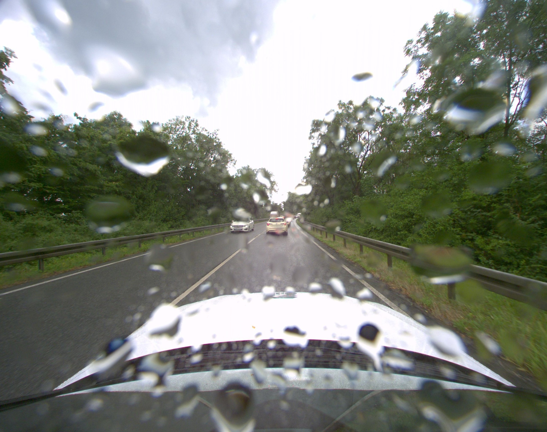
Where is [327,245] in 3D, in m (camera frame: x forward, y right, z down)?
(10.16, 2.47, 1.53)

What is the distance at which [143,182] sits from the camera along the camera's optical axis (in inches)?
704

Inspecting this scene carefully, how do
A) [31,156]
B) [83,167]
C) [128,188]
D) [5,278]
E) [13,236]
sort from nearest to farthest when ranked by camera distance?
[5,278] → [13,236] → [31,156] → [83,167] → [128,188]

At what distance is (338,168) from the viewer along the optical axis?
17701 millimetres

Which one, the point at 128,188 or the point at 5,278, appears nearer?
the point at 5,278

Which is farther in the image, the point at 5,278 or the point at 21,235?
the point at 21,235

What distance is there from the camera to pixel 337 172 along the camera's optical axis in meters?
16.8

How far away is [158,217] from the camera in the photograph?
16.4m

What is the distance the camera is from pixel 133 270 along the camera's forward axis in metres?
5.96

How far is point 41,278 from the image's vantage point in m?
5.33

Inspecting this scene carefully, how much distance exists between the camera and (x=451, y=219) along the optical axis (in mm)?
6658

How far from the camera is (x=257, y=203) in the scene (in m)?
56.9

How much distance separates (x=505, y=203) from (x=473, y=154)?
5.75 m

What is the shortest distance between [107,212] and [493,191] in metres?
19.0

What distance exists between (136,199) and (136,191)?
0.68 meters

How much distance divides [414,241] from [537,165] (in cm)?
333

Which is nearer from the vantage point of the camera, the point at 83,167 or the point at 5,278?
the point at 5,278

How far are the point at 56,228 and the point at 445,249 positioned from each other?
573 inches

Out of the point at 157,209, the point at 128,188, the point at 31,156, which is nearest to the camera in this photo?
the point at 31,156

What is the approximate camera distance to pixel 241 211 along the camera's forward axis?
45535 millimetres

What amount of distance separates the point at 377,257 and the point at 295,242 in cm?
528

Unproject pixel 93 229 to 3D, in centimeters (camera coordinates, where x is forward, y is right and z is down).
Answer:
(999, -897, 72)

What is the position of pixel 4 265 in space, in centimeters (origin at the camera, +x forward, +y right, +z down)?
(495, -660, 120)
